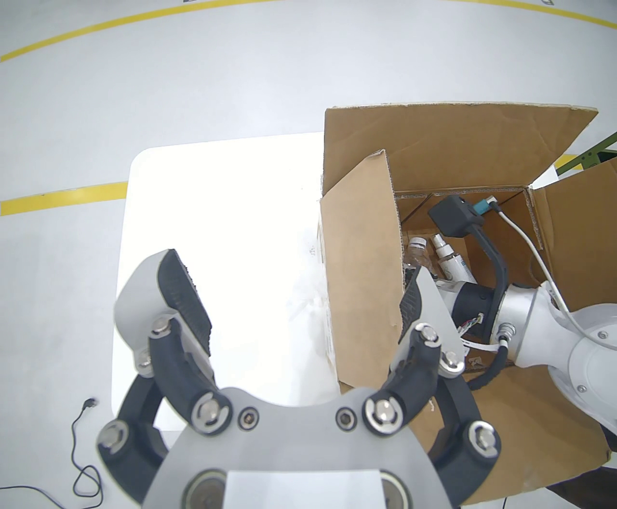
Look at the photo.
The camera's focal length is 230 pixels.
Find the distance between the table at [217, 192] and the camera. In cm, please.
49.4 centimetres.
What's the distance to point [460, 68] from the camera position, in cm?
133.5 centimetres.
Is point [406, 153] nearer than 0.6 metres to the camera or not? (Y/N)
Y.
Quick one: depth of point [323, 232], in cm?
30.4 centimetres.
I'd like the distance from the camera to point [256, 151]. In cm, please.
51.4 centimetres.
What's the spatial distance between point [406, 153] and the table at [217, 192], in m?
0.382 metres.
